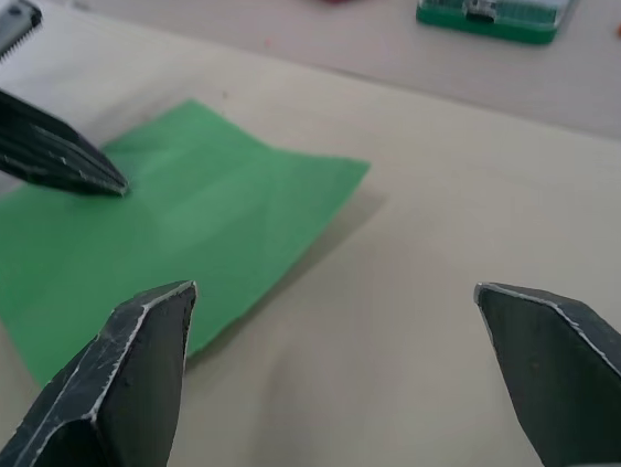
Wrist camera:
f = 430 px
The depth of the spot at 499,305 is 9.5cm.
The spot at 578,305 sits 7.5cm from the camera.
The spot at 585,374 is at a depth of 6.6cm.
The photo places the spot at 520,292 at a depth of 8.9cm.
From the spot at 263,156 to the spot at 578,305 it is 18.6cm.
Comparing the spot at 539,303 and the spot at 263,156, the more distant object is the spot at 263,156.
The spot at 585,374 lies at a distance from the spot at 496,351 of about 3.1cm.
